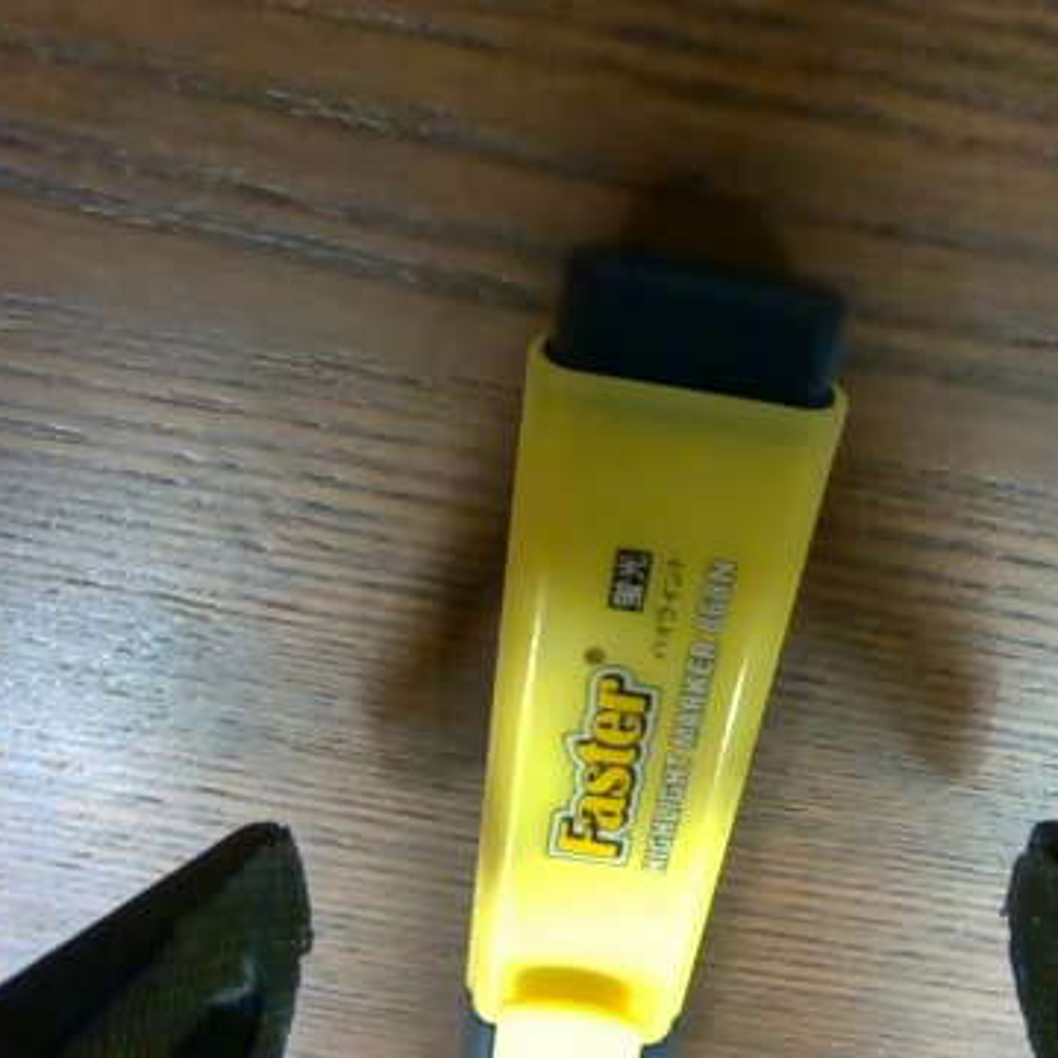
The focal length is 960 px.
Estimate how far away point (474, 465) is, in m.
0.09
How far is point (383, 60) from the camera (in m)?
0.07
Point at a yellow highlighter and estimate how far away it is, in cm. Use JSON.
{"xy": [683, 401], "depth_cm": 7.2}
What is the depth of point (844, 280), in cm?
8.2
